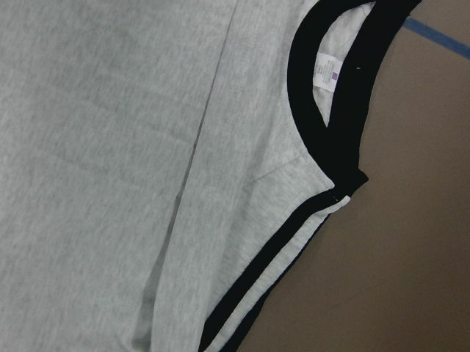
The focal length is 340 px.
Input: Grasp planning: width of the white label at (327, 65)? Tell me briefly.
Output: In reality, the white label at (327, 65) is 1.9 cm wide.
